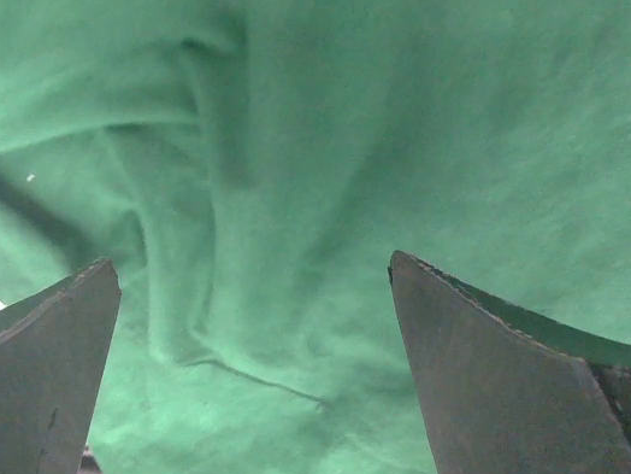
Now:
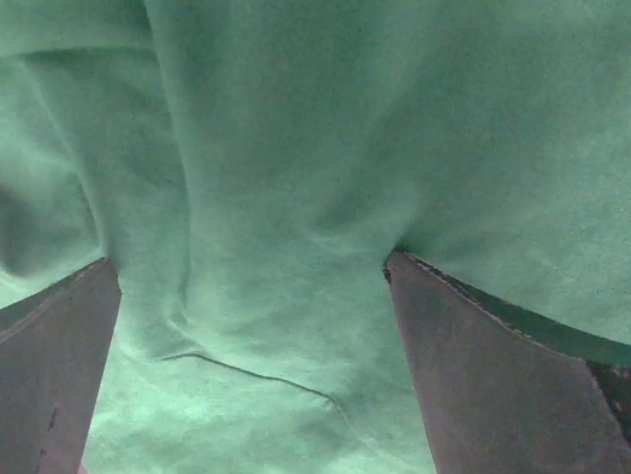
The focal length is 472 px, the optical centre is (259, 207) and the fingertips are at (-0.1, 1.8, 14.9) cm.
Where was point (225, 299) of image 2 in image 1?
[239, 311]
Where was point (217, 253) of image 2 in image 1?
[234, 271]
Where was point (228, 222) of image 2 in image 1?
[243, 246]
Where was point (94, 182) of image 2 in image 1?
[148, 217]
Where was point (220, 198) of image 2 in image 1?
[238, 227]
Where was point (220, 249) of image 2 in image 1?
[237, 267]
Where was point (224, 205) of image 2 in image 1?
[241, 233]
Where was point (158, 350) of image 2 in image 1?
[181, 357]
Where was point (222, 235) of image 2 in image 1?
[238, 256]
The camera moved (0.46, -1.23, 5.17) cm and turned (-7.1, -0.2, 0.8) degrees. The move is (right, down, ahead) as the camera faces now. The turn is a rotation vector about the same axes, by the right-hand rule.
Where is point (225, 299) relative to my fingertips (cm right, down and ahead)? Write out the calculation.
In image 1: (239, 311)
Lens distortion: small
Corrected for the turn = (239, 311) rotated by (7.1, 0.2, -0.8) degrees = (242, 251)
Disparity in y = 251 - 299 = -48 px
Pixels from centre = 251 - 207 = 44 px
Depth = (focal length × move down - pixels from centre × move ahead) / disparity = (472 × (-1.23) - 44 × 5.17) / (-48) = (-580.56 - 227.48) / (-48) = -808.04 / (-48) = 16.8 cm
Right of the camera = (x - centre x) × depth / focal length = (225 - 259) × 16.8 / 472 = -1.2 cm
Down from the camera = (y - centre y) × depth / focal length = (299 - 207) × 16.8 / 472 = 3.3 cm
From the fingertips = (right, down, depth) - fingertips = (-1.2, 3.3, 16.8) - (-0.1, 1.8, 14.9) = (-1.1, 1.5, 1.9) cm
If I closed now, would that point be between the fingertips? no
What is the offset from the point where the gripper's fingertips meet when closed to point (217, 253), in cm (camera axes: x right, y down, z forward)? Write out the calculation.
In image 1: (234, 271)
Lens distortion: small
Corrected for the turn = (234, 271) rotated by (7.1, 0.2, -0.8) degrees = (236, 212)
Disparity in y = 212 - 253 = -41 px
Pixels from centre = 212 - 207 = 5 px
Depth = (focal length × move down - pixels from centre × move ahead) / disparity = (472 × (-1.23) - 5 × 5.17) / (-41) = (-580.56 - 25.85) / (-41) = -606.41 / (-41) = 14.8 cm
Right of the camera = (x - centre x) × depth / focal length = (217 - 259) × 14.8 / 472 = -1.3 cm
Down from the camera = (y - centre y) × depth / focal length = (253 - 207) × 14.8 / 472 = 1.4 cm
From the fingertips = (right, down, depth) - fingertips = (-1.3, 1.4, 14.8) - (-0.1, 1.8, 14.9) = (-1.2, -0.4, -0.1) cm
If I closed now, would that point be between the fingertips? yes
